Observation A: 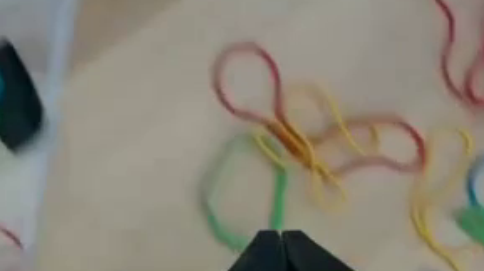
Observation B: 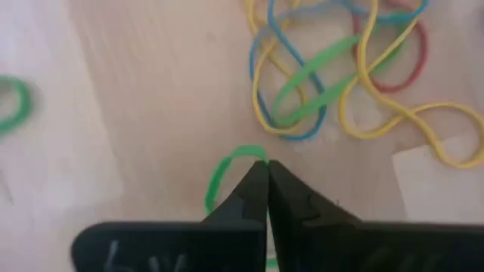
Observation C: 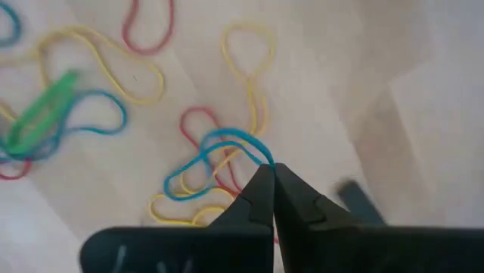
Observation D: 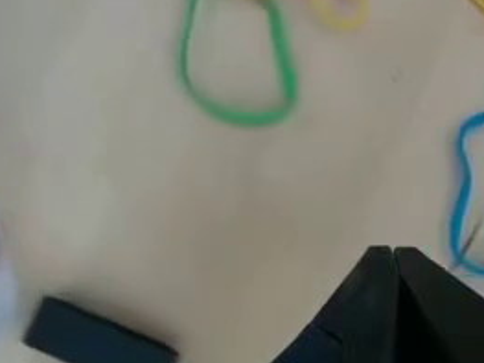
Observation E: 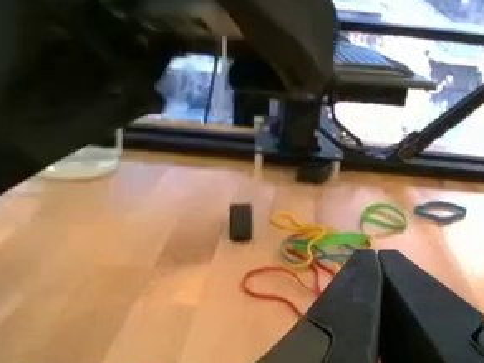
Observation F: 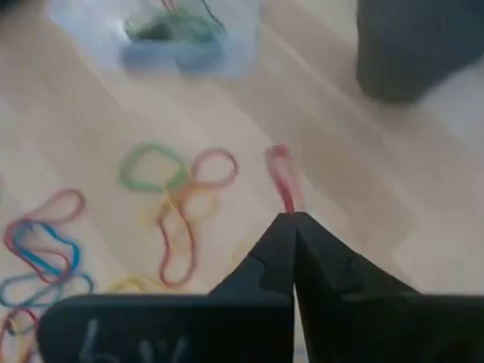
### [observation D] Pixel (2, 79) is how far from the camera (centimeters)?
approx. 25.1 cm

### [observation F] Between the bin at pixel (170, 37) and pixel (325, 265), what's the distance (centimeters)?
approx. 38.1 cm

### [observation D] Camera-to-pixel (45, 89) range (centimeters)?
approx. 25.1 cm

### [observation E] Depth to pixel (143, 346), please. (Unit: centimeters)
approx. 37.6 cm

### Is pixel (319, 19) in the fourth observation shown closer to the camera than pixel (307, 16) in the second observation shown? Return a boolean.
false

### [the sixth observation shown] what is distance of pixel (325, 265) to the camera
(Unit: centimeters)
approx. 7.0 cm

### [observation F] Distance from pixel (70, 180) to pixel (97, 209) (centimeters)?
approx. 4.5 cm

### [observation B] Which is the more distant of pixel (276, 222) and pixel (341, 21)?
pixel (341, 21)

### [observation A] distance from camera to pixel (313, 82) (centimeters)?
approx. 32.8 cm

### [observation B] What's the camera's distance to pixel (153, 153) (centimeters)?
approx. 13.1 cm

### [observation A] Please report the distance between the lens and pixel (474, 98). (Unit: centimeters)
approx. 35.8 cm

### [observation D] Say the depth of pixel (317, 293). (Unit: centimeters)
approx. 25.4 cm

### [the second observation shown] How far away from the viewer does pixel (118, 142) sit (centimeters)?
approx. 13.2 cm

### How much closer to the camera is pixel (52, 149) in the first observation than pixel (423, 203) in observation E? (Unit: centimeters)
37.1 cm

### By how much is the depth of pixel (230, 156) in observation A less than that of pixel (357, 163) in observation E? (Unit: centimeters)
44.7 cm

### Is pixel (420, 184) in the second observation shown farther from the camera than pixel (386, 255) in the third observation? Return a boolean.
true

